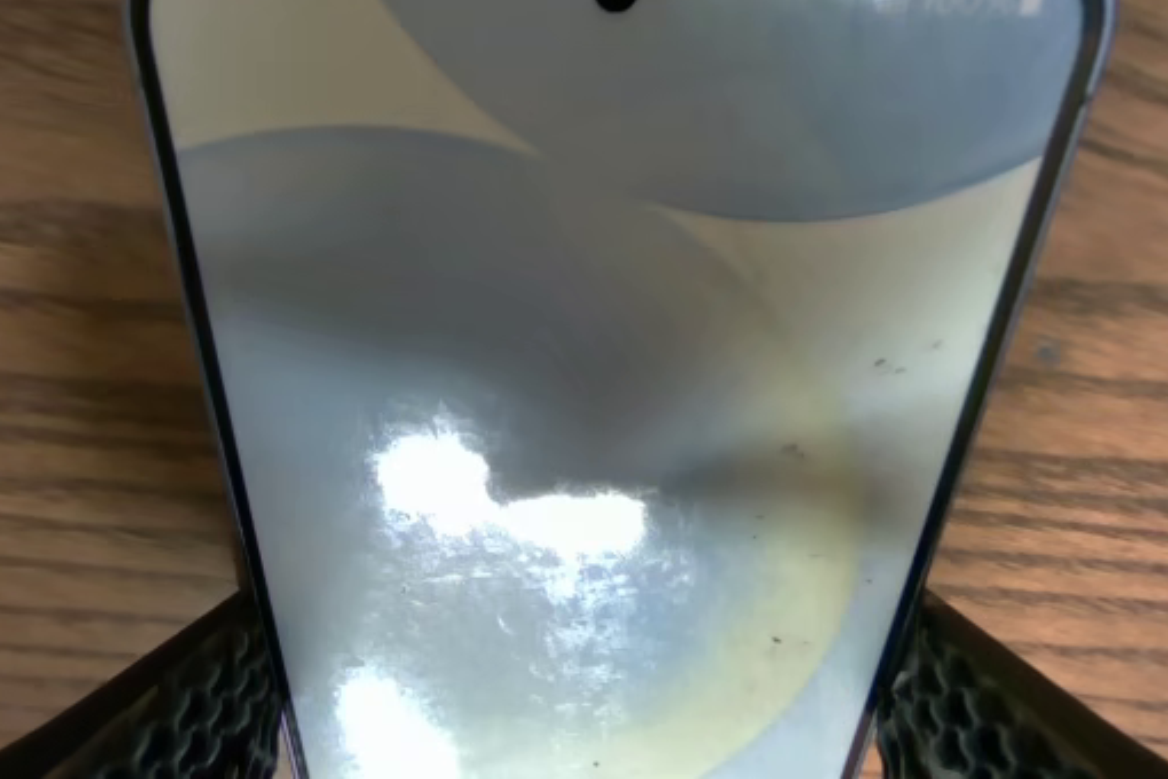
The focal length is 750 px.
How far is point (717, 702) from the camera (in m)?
0.09
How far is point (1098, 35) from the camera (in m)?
0.06
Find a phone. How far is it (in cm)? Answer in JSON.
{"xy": [610, 202], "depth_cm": 6.6}
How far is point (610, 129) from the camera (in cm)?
6.3
